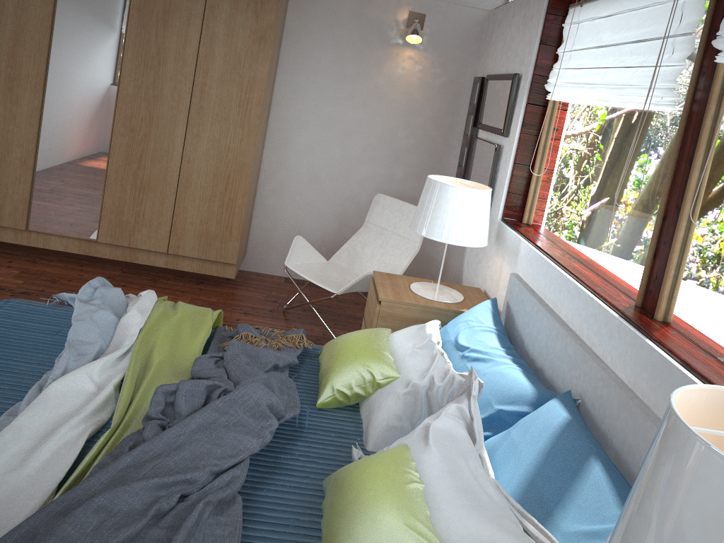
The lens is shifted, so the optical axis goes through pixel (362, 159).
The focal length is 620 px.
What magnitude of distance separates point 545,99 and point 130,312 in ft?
7.55

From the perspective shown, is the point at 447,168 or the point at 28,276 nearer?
the point at 28,276

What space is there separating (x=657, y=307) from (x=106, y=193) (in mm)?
3161

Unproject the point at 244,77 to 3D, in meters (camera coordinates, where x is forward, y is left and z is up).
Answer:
(3.80, 0.72, 0.51)

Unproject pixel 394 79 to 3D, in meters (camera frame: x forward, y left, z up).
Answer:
(4.45, -0.23, 0.58)

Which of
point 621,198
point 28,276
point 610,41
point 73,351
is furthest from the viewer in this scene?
point 28,276

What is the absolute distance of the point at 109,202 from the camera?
12.6 ft

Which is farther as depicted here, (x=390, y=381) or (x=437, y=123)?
(x=437, y=123)

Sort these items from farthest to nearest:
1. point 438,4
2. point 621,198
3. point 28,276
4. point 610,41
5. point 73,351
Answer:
point 438,4 > point 28,276 > point 610,41 > point 621,198 > point 73,351

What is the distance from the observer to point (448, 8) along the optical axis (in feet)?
14.5

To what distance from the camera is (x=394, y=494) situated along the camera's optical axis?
1521 millimetres

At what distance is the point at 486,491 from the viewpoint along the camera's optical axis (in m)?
1.56

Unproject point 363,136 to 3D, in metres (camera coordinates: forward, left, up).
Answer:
(4.49, -0.01, 0.17)

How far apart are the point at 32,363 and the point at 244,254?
7.43 ft

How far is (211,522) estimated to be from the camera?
4.78 feet

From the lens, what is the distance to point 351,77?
4.43 m

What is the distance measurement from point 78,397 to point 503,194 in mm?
2277

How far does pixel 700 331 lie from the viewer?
1796 mm

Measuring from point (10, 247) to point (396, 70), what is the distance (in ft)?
9.52

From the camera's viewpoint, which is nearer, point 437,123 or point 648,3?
point 648,3

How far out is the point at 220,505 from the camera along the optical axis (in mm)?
1526

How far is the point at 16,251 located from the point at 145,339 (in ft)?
7.41

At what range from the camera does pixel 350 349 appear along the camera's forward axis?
2.40 m
